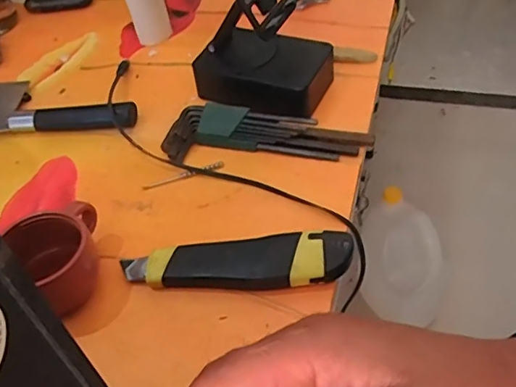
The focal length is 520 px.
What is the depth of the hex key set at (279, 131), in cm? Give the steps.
Edges: (162, 141), (374, 138)
Physical size across the view ≈ 18.7 cm
Size in pixels = √((374 - 162)² + (141 - 138)²) = 212 px
Depth = focal length × physical size / size in pixels = 520 × 18.7 / 212 = 45.9 cm
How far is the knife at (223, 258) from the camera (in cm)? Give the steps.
Edges: (125, 279), (352, 252)
Physical size across the view ≈ 15.9 cm
Size in pixels = √((352 - 125)² + (279 - 252)²) = 229 px
Depth = focal length × physical size / size in pixels = 520 × 15.9 / 229 = 36.1 cm
